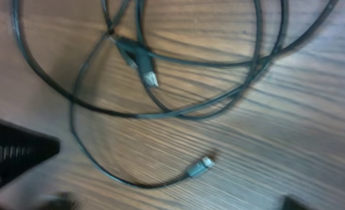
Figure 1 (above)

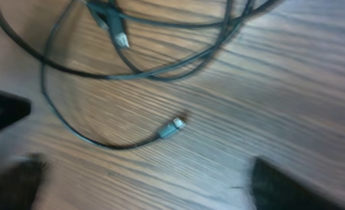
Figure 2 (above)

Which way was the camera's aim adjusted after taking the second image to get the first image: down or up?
up
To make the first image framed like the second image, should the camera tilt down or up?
down
